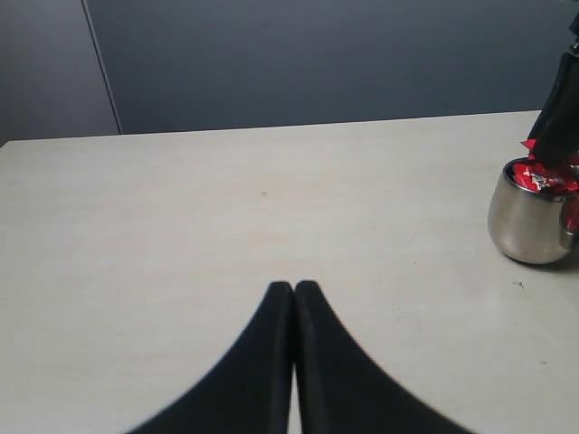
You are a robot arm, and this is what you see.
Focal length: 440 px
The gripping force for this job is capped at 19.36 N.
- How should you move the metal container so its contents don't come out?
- Keep it upright, move slowly
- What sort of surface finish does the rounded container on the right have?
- Smooth, shiny metallic
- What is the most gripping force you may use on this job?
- I may use at most 19.36 N of gripping force.
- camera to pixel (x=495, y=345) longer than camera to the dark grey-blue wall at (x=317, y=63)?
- No
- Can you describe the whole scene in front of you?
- A pale, mostly empty tabletop fills the view, with a dark grey-blue surface behind it. At the right edge there is a silver metal container with something red in it, and a black shape reaches in above it. A dark, pointed shape, likely part of my own gripper, juts up from the bottom of the view.
